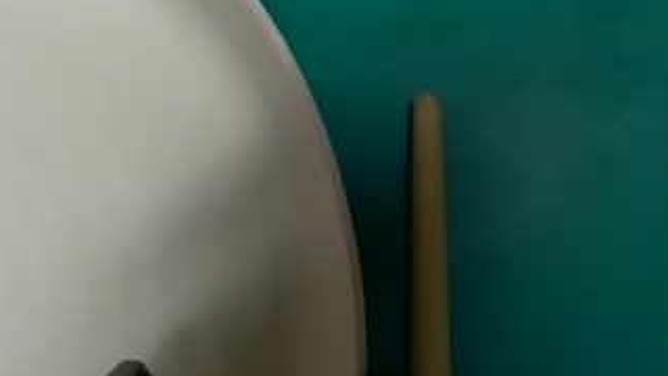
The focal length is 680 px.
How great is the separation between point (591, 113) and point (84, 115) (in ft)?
0.283

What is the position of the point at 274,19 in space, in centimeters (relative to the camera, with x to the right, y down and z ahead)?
(-1.1, -3.1, 12.3)

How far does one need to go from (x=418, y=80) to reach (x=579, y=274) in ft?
0.136

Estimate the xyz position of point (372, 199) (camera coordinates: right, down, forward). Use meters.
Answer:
(0.006, 0.002, 0.119)

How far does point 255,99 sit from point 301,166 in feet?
0.044

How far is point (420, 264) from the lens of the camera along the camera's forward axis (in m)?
0.115

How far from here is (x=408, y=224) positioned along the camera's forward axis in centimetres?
11.8

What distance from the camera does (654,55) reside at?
0.383 ft

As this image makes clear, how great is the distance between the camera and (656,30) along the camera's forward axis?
0.117m

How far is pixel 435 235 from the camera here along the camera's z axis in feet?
0.377

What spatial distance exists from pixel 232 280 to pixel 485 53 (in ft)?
0.190

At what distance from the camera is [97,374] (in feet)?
0.376

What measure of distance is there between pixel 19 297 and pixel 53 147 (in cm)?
2.7

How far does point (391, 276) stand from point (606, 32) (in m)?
0.055

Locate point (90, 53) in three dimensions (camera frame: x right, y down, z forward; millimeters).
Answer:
(-43, -24, 114)

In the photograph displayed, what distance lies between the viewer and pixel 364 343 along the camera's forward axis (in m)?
0.110

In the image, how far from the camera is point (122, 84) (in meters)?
0.114

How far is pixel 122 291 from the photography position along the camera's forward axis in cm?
11.4
